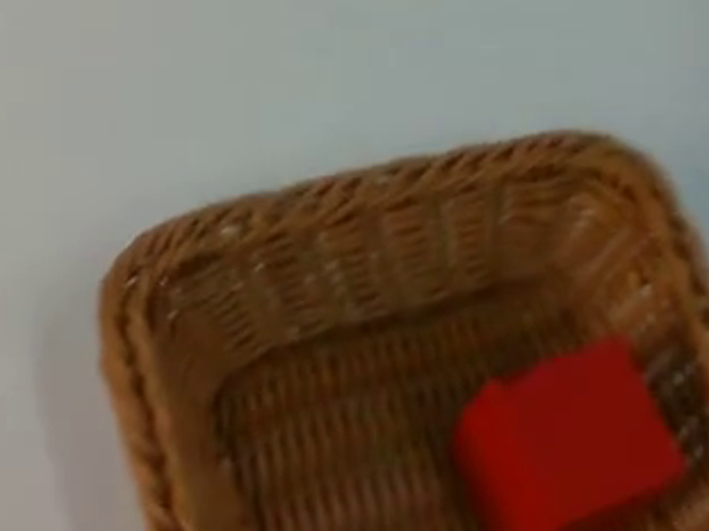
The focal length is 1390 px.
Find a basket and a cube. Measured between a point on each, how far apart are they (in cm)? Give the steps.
Basket: pixel (370, 190), depth ≈ 44.9 cm
Cube: pixel (566, 440), depth ≈ 41.7 cm
Difference across the image ≈ 9.8 cm
Depth difference = 44.9 - 41.7 = 3.2 cm
Straight-line distance = √(difference across the image² + depth difference²) = √(9.8² + 3.2²) = 10.3 cm
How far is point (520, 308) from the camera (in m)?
0.498
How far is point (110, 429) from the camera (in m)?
0.467
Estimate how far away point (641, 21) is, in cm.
57.8
